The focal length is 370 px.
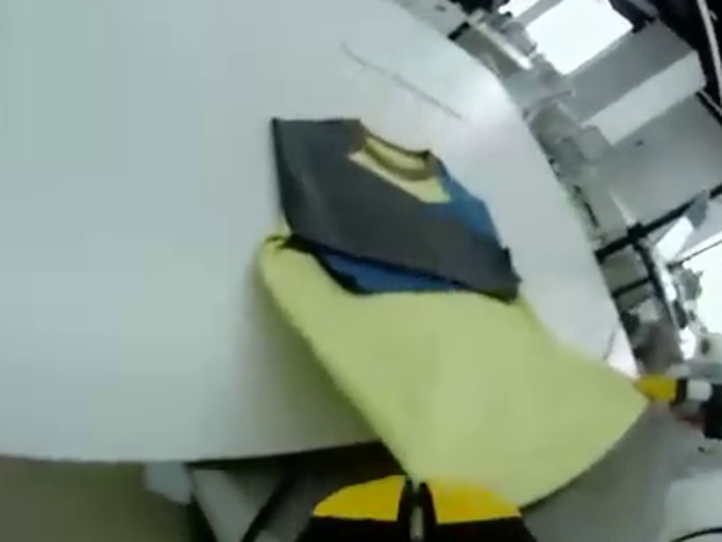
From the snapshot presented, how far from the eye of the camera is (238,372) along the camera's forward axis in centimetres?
21.9

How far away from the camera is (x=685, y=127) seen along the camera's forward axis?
3255 millimetres

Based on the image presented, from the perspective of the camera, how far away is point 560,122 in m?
3.141

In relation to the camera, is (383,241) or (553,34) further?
(553,34)

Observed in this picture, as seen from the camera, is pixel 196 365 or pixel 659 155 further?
pixel 659 155

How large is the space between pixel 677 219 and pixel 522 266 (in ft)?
2.537

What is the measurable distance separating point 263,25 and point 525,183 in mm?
608

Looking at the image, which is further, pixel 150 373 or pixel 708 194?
pixel 708 194

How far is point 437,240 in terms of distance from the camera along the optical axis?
37.6cm

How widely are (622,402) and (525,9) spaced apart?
6.361 meters

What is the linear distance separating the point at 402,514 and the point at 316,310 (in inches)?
7.09

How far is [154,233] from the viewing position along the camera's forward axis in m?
0.231

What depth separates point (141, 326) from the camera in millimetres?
197

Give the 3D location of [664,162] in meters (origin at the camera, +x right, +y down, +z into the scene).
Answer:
(3.776, -1.580, 3.499)

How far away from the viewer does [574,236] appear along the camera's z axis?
80.8 centimetres

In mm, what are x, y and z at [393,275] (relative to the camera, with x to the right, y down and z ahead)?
(27, 3, 310)

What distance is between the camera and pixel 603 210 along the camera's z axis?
163.89 inches

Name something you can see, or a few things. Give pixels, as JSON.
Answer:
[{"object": "white table", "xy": [46, 226]}]
